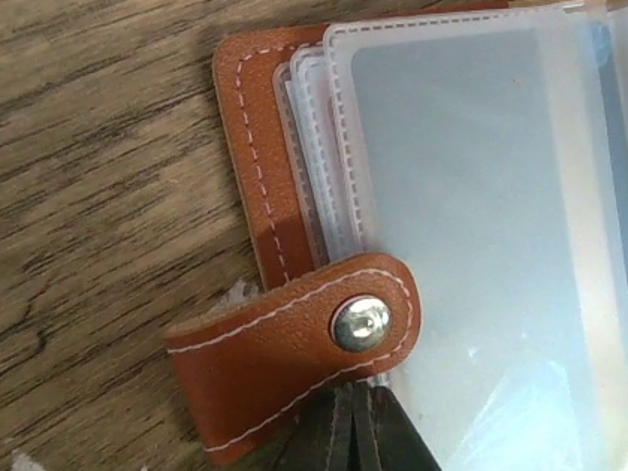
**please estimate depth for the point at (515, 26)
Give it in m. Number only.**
0.097

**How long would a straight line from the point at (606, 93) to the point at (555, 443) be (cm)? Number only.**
6.5

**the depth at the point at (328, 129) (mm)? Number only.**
91

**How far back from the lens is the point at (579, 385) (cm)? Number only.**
10.5

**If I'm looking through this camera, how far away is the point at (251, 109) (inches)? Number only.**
3.6

